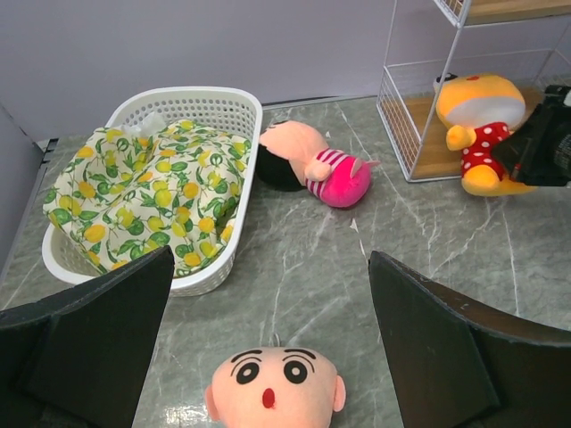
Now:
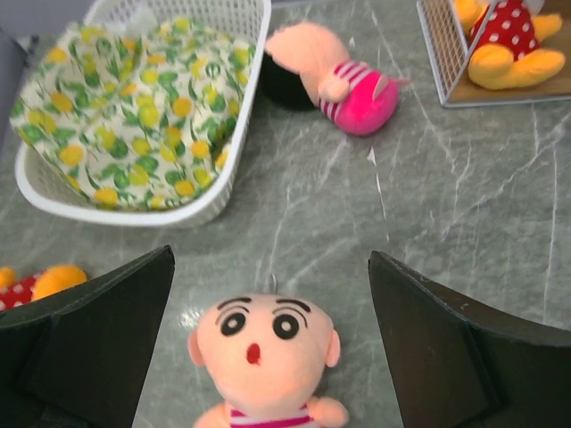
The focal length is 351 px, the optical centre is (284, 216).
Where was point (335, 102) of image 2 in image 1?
[319, 181]
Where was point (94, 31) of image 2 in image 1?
[115, 132]
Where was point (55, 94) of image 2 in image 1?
[82, 183]
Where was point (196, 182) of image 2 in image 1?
[202, 254]
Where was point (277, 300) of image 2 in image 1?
[285, 350]
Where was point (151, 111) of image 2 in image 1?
[165, 193]
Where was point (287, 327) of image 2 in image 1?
[297, 372]
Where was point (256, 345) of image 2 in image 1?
[270, 390]
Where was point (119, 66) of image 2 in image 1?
[134, 160]
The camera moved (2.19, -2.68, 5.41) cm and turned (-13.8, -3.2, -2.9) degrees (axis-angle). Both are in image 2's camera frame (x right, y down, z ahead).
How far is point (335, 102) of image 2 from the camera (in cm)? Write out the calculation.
Same point in image 1: (319, 181)
Lens distortion: small
With the camera's turn undone = (319, 181) rotated by (13.8, 3.2, 2.9) degrees = (346, 94)
Disparity in x = 346 - 335 = 11 px
Pixels from centre = 346 - 284 = 62 px
Depth = (focal length · move right - pixels from centre · move ahead) / disparity = (351 · 2.19 - 62 · 5.41) / 11 = (768.69 - 335.42) / 11 = 433.27 / 11 = 39.4 cm
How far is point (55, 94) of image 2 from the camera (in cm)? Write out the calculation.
Same point in image 1: (82, 183)
Lens distortion: small
With the camera's turn undone = (82, 183) rotated by (13.8, 3.2, 2.9) degrees = (101, 86)
Disparity in x = 101 - 55 = 46 px
Pixels from centre = 101 - 284 = -183 px
Depth = (focal length · move right - pixels from centre · move ahead) / disparity = (351 · 2.19 - (-183) · 5.41) / 46 = (768.69 - (-990.03)) / 46 = 1758.72 / 46 = 38.2 cm
